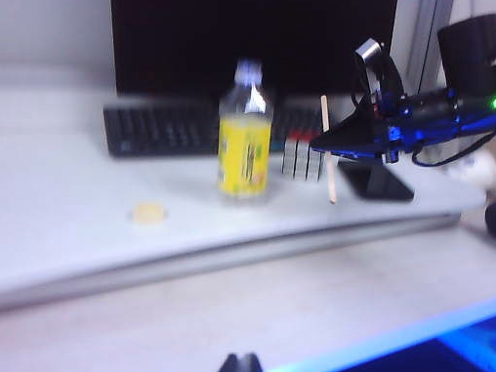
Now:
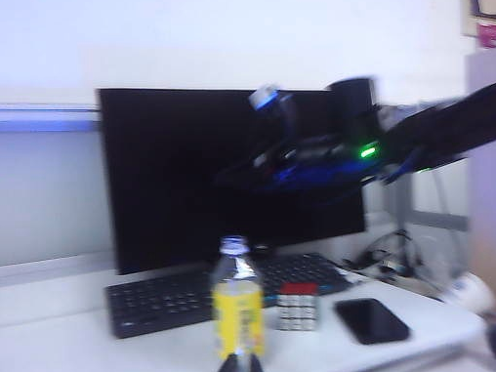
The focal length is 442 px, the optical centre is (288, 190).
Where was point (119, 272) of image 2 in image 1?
[118, 96]
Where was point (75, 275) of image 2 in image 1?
[72, 91]
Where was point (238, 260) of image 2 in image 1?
[253, 89]
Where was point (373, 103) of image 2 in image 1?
moved
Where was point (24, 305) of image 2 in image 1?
[19, 113]
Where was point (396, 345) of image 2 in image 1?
[397, 205]
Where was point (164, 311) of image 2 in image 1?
[164, 143]
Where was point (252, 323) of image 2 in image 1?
[257, 161]
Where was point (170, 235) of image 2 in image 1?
[175, 63]
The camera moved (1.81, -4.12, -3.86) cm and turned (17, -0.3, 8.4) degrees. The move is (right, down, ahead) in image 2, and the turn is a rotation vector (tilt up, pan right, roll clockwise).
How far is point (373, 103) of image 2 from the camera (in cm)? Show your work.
Match in image 1: it moved, so can't triangulate
Depth by eye ~ 50.0 cm
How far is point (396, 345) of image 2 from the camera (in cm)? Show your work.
Match in image 1: (397, 205)
Lens distortion: small
With the camera's turn undone = (397, 205) rotated by (-17, 0.3, -8.4) degrees = (416, 324)
Shift in y = 324 - 345 = -21 px
Pixels from centre = 324 - 190 = 134 px
Depth = (focal length * move down - pixels from centre * move ahead) / shift = (442 * (-4.12) - 134 * (-3.86)) / (-21) = (-1821.04 - (-517.24)) / (-21) = -1303.8 / (-21) = 62.1 cm
